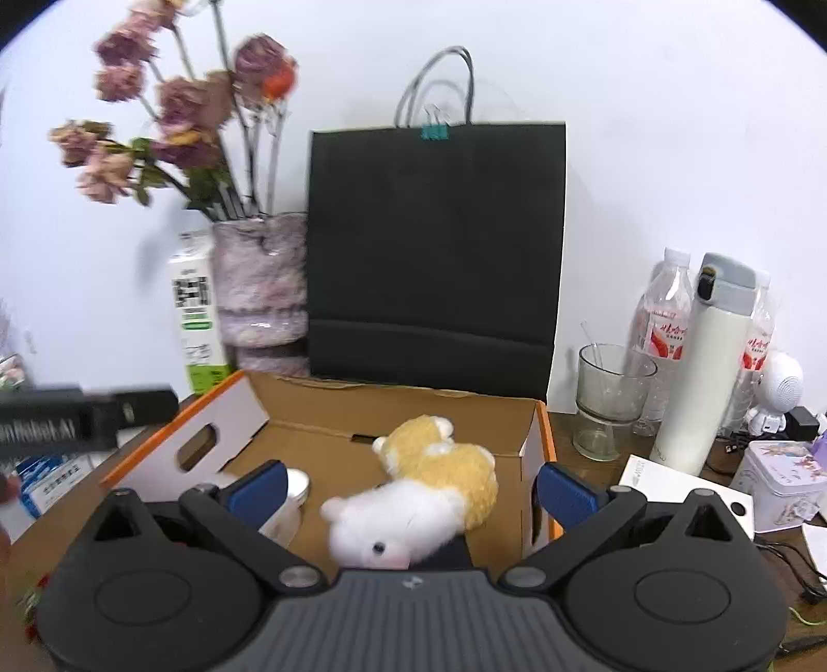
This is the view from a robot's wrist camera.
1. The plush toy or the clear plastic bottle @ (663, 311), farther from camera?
The clear plastic bottle.
